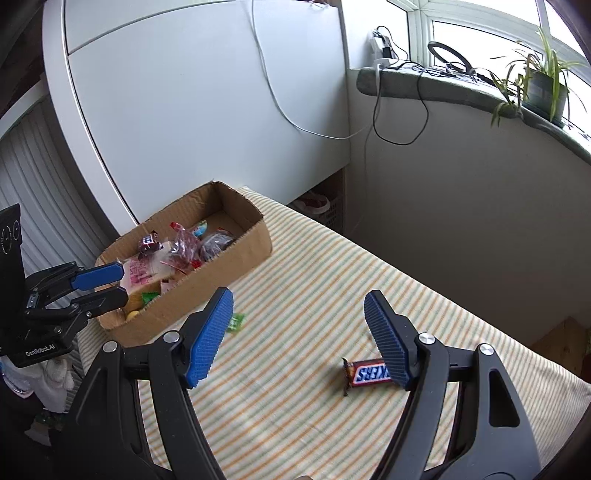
Prompt: Tell me the distance from the camera to the striped cloth near (x=314, y=266). No need to be exact. Use a full sentence.
Response: In this image, the depth of the striped cloth near (x=314, y=266) is roughly 288 mm.

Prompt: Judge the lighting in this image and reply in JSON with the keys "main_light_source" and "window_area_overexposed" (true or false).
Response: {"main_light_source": "daylight from the window", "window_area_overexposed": true}

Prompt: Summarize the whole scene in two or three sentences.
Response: Black gripper jaws with blue pads reach over a striped cloth where a Snickers bar lies, and another black gripper with blue pads is visible at the left. An open cardboard box holding assorted wrapped items sits nearby. Behind them are a large white cabinet-like panel and a curved windowsill with a potted plant and cables.

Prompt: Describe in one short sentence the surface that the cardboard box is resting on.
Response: The box rests on a surface covered with a light striped cloth.

